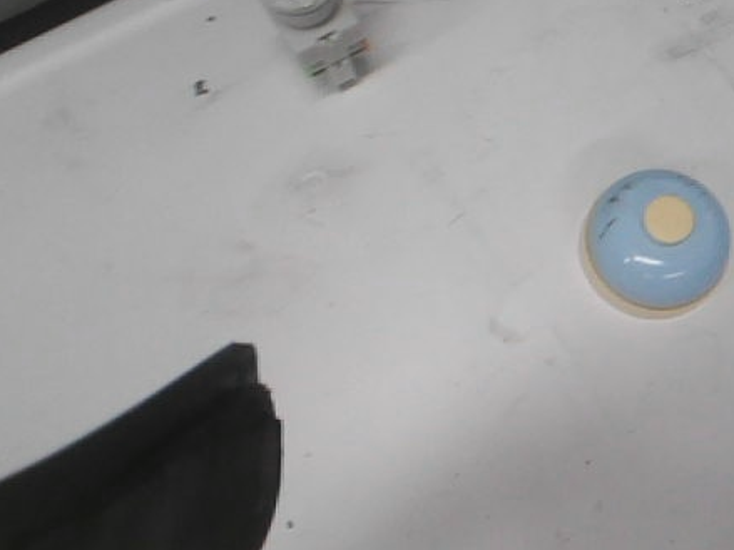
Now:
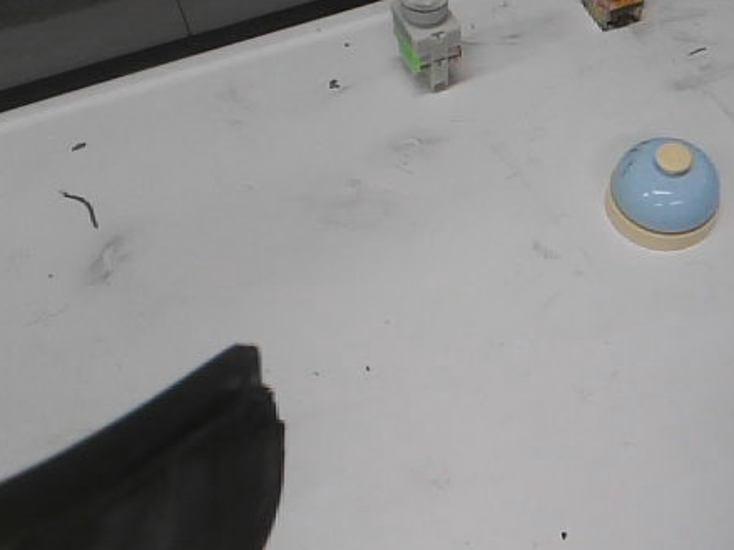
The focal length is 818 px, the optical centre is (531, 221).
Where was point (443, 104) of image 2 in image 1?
[354, 109]
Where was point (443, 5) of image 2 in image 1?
[327, 0]
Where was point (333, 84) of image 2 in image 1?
[200, 88]
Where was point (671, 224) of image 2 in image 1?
[666, 299]
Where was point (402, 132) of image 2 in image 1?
[301, 162]
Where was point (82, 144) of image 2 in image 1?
out of view
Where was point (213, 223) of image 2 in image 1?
[60, 330]
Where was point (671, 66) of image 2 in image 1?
[663, 17]
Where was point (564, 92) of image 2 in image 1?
[518, 75]
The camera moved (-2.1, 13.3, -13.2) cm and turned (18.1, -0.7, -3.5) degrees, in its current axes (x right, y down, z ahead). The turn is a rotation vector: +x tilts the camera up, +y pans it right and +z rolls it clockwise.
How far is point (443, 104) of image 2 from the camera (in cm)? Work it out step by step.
Match in image 1: (354, 109)
Lens distortion: small
With the camera's turn undone = (354, 109) rotated by (-18.1, 0.7, 3.5) degrees = (363, 359)
Disparity in y = 359 - 104 = 255 px
Pixels from centre = 359 - 221 = 138 px
Depth = (focal length · move down - pixels from centre · move ahead) / disparity = (818 · 13.3 - 138 · (-13.2)) / 255 = (10879.4 - (-1821.6)) / 255 = 12701 / 255 = 49.8 cm
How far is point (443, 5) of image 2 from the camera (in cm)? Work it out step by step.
Match in image 1: (327, 0)
Lens distortion: small
With the camera's turn undone = (327, 0) rotated by (-18.1, 0.7, 3.5) degrees = (350, 253)
Disparity in y = 253 - 5 = 248 px
Pixels from centre = 253 - 221 = 32 px
Depth = (focal length · move down - pixels from centre · move ahead) / disparity = (818 · 13.3 - 32 · (-13.2)) / 248 = (10879.4 - (-422.4)) / 248 = 11301.8 / 248 = 45.6 cm
